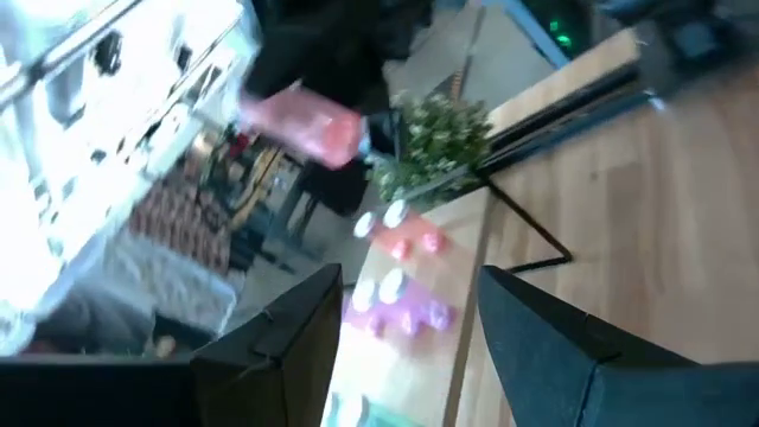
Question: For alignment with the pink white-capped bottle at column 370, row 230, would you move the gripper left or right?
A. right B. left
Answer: B

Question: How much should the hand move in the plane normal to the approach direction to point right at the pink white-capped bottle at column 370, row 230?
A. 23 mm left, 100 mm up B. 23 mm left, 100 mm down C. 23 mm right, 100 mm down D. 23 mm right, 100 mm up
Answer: B

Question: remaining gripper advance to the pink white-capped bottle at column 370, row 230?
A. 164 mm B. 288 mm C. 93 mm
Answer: B

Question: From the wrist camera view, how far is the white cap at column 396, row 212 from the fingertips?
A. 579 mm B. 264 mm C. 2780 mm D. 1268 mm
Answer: B

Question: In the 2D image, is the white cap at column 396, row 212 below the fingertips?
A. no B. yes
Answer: A

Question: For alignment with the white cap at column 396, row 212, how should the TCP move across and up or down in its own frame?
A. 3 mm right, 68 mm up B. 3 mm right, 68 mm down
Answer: B

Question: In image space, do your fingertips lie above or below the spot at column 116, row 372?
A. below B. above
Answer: B

